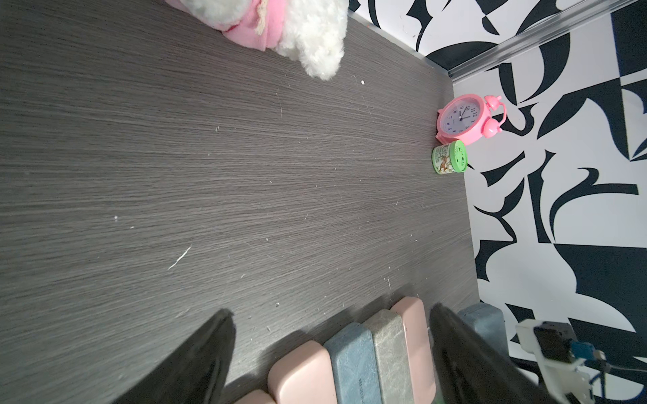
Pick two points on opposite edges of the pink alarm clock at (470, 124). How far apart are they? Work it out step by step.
Physical size: about 11.0 cm
Edges: (470, 143), (472, 93)
Size in the image = sqrt((472 - 470)^2 + (143 - 93)^2) = 50 px
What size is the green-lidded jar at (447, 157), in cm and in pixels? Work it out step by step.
Physical size: about 7.8 cm
Edges: (432, 159), (466, 155)
Size in the image = sqrt((466 - 432)^2 + (159 - 155)^2) = 34 px
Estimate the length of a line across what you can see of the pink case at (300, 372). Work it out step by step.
Physical size: about 7.2 cm
Edges: (269, 372), (332, 372)
Size in the image = 332 - 269 = 63 px
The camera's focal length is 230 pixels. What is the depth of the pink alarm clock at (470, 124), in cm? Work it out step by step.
Depth = focal length * physical size / size in the image = 230 * 11.0 / 50 = 50.6 cm
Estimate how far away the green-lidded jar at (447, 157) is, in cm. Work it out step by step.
Depth = focal length * physical size / size in the image = 230 * 7.8 / 34 = 52.8 cm
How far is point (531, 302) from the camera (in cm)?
59.3
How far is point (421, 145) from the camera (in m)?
0.510
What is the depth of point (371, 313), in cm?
35.5
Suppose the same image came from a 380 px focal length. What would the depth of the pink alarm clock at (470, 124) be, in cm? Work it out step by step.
Depth = focal length * physical size / size in the image = 380 * 11.0 / 50 = 83.6 cm
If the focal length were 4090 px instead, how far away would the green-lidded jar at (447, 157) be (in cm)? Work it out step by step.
Depth = focal length * physical size / size in the image = 4090 * 7.8 / 34 = 938.3 cm
